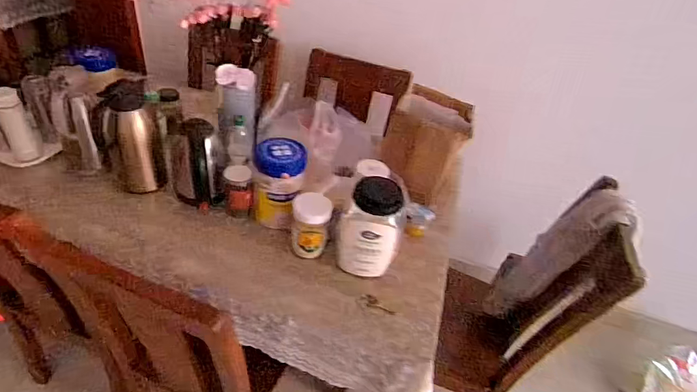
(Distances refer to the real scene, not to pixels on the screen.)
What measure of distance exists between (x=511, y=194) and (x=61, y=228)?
144.1 centimetres

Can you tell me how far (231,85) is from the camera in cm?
113.6

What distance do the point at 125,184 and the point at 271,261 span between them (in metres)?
0.484

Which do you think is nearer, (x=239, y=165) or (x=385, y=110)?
(x=239, y=165)

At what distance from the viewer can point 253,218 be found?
109.4cm

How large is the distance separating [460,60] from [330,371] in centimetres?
94.3

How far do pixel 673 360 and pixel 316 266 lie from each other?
5.368 ft

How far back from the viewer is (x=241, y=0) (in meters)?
1.141

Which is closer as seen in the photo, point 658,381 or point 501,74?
point 501,74

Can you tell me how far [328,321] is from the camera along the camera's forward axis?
0.904 meters

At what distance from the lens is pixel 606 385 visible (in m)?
1.716

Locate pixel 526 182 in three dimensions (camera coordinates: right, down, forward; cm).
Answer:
(60.2, -4.2, 149.2)

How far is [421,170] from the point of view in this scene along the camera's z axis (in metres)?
1.159

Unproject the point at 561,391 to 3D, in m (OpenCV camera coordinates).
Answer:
(0.775, 0.717, 1.558)

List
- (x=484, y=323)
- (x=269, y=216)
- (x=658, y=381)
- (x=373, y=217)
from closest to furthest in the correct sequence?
(x=373, y=217) < (x=269, y=216) < (x=484, y=323) < (x=658, y=381)

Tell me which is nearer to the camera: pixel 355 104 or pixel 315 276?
pixel 315 276

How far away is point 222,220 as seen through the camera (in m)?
1.098

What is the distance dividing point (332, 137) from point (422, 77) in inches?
20.69

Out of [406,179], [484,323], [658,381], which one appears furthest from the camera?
[658,381]

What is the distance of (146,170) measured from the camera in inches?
43.37

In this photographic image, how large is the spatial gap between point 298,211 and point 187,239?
323 mm

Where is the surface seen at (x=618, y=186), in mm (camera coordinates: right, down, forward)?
(679, -19, 1128)

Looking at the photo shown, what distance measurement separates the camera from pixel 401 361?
2.937 feet
